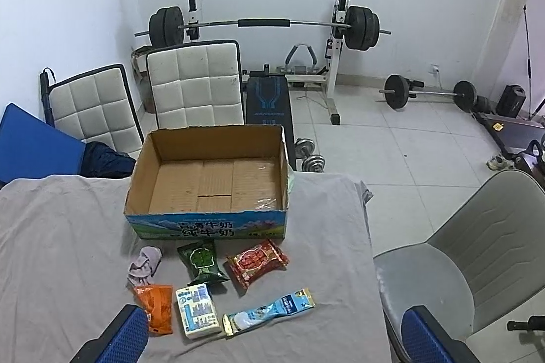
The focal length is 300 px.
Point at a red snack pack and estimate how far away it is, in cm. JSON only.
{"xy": [245, 267], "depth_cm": 58.4}
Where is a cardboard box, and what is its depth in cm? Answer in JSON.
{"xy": [199, 180], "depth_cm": 72.8}
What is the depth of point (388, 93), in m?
2.200
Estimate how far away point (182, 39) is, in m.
1.697
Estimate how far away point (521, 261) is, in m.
0.664
